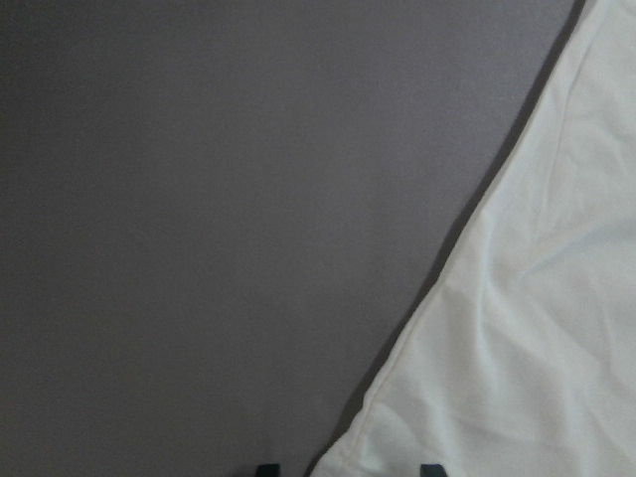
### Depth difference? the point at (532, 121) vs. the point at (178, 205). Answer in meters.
Approximately 0.025 m.

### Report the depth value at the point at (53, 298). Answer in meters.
Approximately 0.143 m.

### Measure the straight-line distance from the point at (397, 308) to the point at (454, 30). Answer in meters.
Approximately 0.109 m.

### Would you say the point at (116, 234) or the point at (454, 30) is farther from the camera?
The point at (454, 30).

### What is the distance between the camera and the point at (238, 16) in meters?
Approximately 0.161 m.

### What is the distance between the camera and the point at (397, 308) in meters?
Approximately 0.166 m.

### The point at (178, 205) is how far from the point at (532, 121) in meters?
Approximately 0.135 m.

